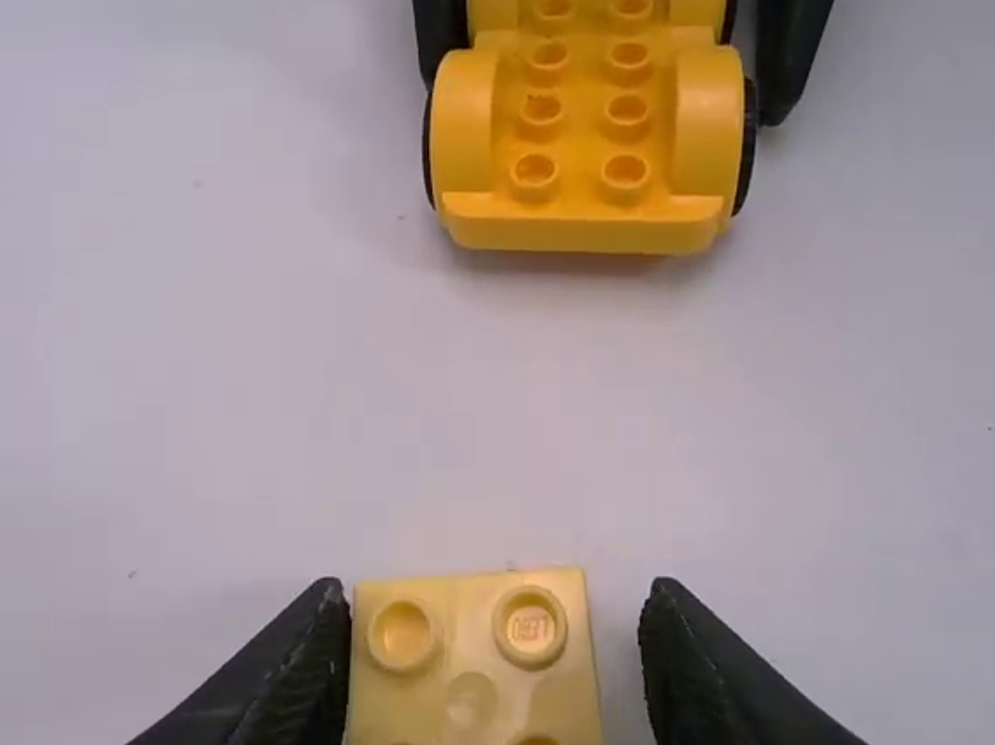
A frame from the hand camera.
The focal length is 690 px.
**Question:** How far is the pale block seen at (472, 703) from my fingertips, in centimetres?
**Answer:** 1.3

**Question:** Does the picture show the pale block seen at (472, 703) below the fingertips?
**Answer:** yes

